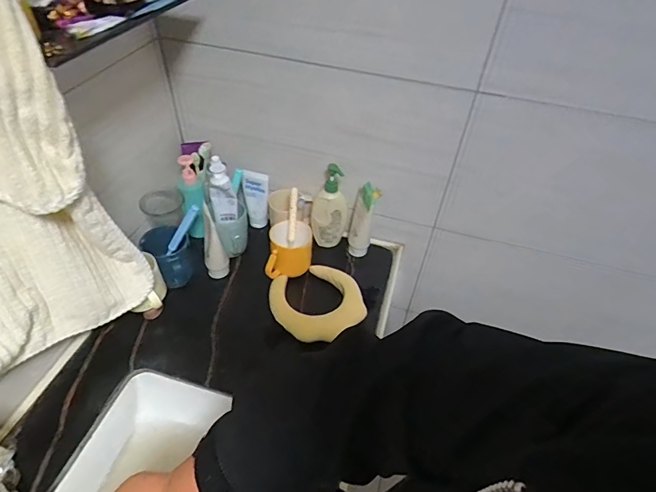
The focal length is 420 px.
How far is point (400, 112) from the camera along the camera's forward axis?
0.724 metres

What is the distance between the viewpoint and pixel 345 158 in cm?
84.7

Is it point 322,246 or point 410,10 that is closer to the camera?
point 410,10

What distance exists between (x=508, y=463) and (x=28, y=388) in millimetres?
696

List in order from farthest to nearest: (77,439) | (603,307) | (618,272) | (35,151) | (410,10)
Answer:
(603,307) → (618,272) → (410,10) → (77,439) → (35,151)

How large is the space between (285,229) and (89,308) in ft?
1.220

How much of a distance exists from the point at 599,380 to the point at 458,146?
554 millimetres

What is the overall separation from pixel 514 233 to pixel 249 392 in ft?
1.957

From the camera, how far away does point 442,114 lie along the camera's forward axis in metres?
0.702

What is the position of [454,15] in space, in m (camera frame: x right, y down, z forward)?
(0.199, -0.365, 0.663)

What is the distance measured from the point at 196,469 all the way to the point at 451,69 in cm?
68.4

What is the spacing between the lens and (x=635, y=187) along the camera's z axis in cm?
81.9

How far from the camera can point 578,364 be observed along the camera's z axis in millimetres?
272

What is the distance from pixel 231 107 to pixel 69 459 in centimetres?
67.1

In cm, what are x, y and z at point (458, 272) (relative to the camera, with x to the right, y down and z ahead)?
(29.9, 6.0, 96.3)

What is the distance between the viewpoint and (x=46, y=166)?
1.497 feet

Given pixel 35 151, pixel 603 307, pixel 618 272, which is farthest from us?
pixel 603 307

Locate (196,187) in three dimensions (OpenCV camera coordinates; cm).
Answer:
(-26.4, -11.8, 83.8)

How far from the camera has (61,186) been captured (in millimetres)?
474

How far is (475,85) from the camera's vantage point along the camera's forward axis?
2.212 ft

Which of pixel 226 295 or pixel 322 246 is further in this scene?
pixel 322 246

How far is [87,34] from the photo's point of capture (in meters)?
0.476

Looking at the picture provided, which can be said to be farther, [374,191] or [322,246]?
[322,246]
